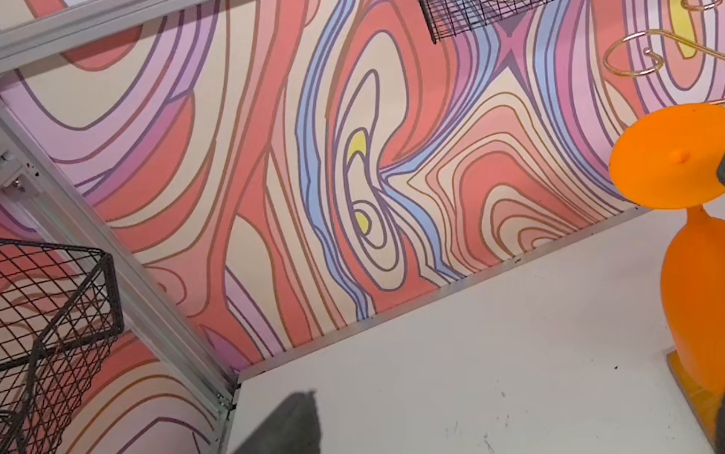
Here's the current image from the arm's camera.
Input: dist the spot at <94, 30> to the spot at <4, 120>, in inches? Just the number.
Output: 5.5
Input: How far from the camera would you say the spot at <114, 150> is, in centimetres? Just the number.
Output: 63.2
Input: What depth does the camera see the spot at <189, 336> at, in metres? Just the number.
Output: 0.765
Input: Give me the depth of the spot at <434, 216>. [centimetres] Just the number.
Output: 69.3
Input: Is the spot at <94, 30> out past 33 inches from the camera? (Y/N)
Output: N
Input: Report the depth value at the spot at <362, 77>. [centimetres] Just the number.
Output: 58.9
